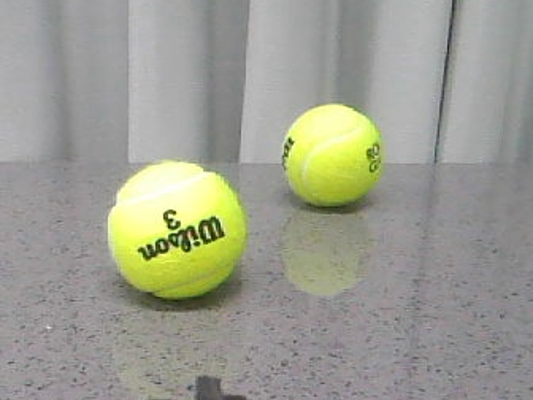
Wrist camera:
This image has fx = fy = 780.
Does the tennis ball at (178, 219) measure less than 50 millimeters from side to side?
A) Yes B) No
B
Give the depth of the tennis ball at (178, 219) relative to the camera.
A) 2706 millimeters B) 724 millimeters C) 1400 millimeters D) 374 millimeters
D
